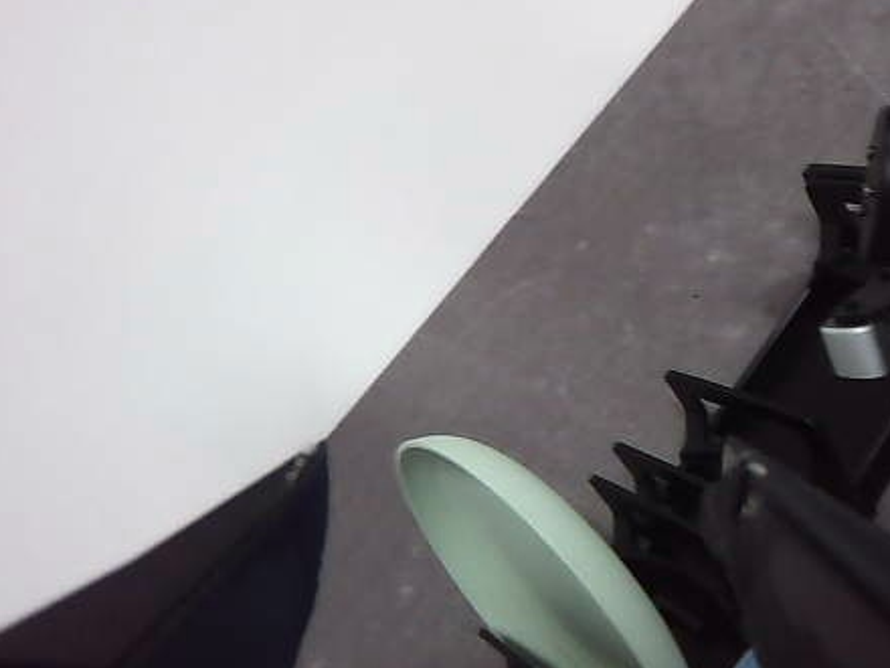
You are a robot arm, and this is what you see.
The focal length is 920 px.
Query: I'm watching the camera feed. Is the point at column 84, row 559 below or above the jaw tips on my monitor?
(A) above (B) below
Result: B
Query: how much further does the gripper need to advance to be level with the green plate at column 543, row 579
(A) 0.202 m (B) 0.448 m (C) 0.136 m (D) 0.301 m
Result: D
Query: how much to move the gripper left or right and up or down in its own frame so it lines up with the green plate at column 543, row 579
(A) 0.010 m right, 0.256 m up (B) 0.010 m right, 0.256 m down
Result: B
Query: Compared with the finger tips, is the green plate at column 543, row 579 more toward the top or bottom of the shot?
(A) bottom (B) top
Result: A
